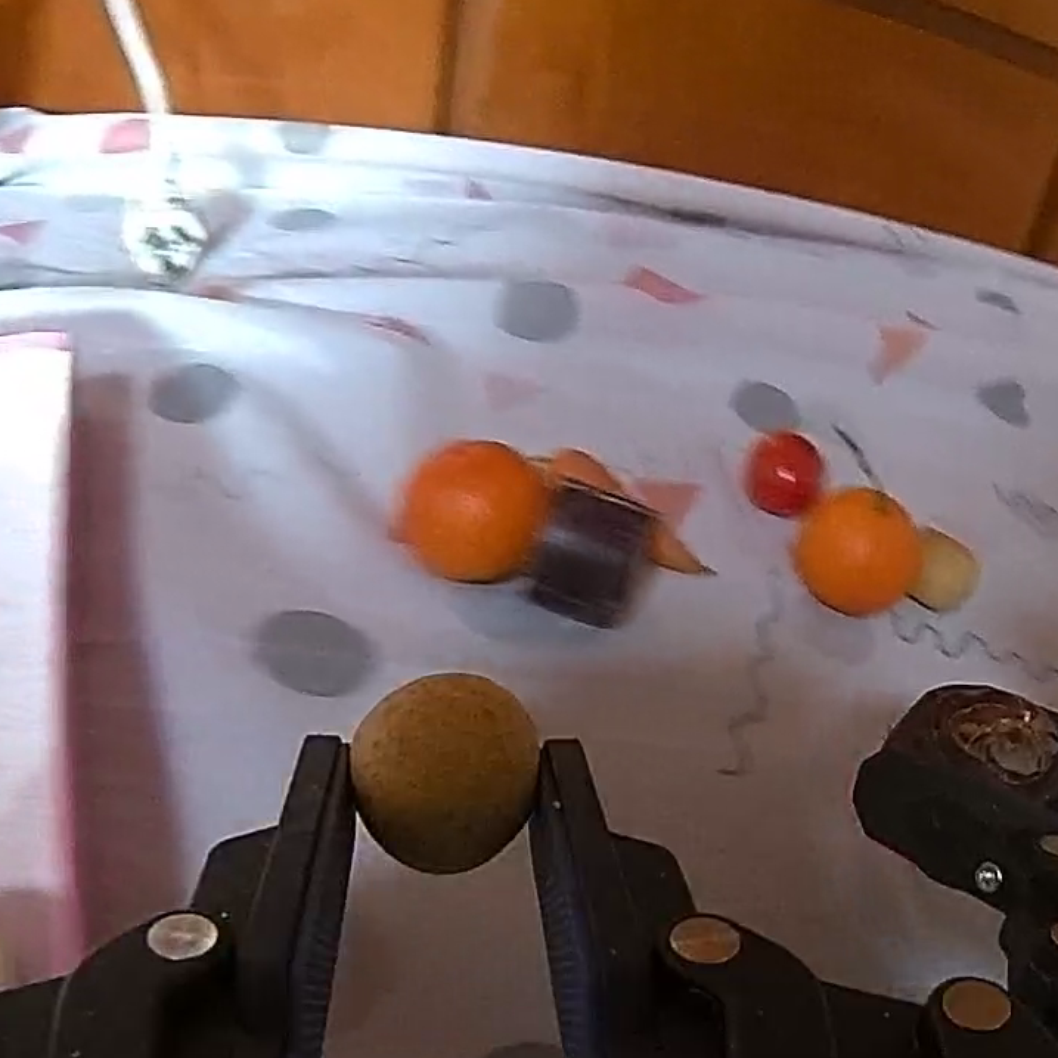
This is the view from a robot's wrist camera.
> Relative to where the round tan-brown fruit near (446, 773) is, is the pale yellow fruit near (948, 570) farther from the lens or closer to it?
farther
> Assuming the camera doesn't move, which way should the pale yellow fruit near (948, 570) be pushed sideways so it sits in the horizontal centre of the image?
left
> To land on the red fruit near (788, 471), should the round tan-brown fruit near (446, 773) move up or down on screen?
up
